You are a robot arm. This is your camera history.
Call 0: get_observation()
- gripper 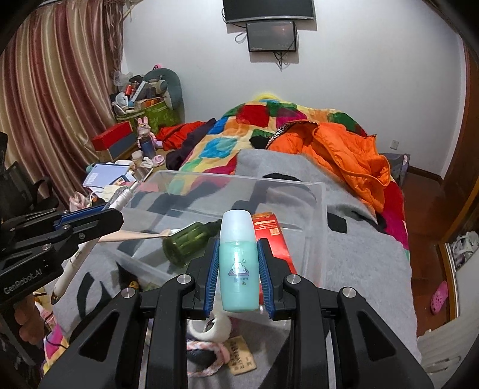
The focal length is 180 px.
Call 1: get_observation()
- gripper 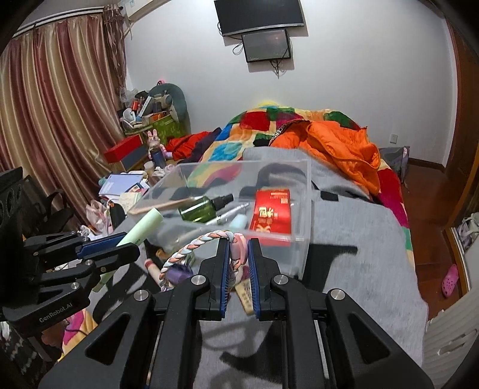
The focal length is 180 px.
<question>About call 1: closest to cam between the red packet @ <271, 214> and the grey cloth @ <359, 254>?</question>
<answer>When the red packet @ <271, 214> and the grey cloth @ <359, 254> are compared by distance to the camera, the closer is the grey cloth.</answer>
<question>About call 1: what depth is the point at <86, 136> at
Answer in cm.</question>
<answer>The camera sees the point at <86, 136> at a depth of 131.9 cm.</answer>
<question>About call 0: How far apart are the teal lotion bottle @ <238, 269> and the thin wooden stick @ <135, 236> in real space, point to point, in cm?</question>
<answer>Measured in 3D, the distance from the teal lotion bottle @ <238, 269> to the thin wooden stick @ <135, 236> is 15.9 cm.</answer>
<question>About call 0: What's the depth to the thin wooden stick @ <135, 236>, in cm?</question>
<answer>The thin wooden stick @ <135, 236> sits 20.0 cm from the camera.</answer>
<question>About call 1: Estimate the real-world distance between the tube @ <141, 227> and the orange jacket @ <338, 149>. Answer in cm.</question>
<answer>Taking depth into account, the tube @ <141, 227> and the orange jacket @ <338, 149> are 49.4 cm apart.</answer>
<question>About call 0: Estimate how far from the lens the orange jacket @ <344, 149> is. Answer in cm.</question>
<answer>The orange jacket @ <344, 149> is at a depth of 39.5 cm.</answer>
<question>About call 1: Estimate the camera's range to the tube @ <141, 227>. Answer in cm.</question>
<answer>The estimated depth of the tube @ <141, 227> from the camera is 15.4 cm.</answer>
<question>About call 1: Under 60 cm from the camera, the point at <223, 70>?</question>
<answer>Nope</answer>
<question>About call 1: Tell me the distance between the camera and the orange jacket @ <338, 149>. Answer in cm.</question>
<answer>The depth of the orange jacket @ <338, 149> is 43.9 cm.</answer>
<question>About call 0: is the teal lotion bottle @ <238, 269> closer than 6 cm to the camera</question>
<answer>Nope</answer>
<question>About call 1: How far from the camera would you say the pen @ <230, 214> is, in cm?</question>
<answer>Relative to the camera, the pen @ <230, 214> sits at a depth of 30.5 cm.</answer>
